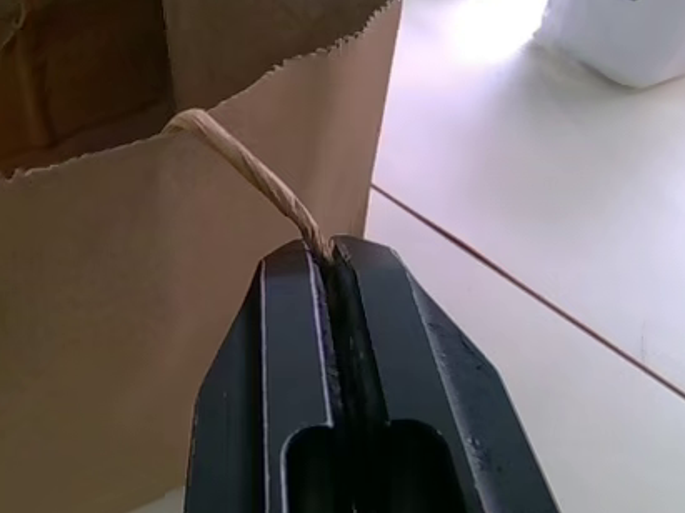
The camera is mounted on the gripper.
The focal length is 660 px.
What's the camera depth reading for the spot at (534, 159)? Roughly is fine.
335 millimeters
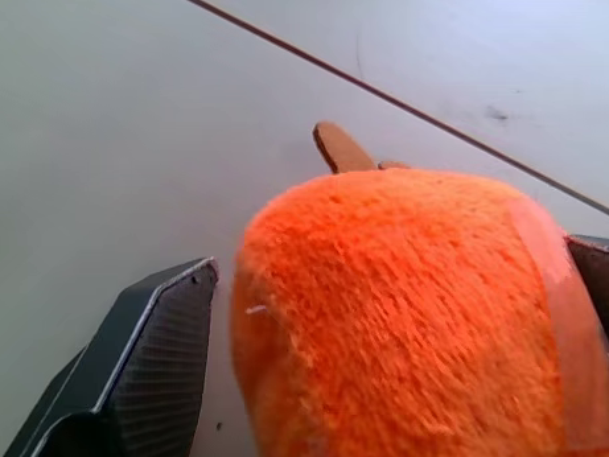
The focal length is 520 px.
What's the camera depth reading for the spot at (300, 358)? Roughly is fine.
70 millimeters
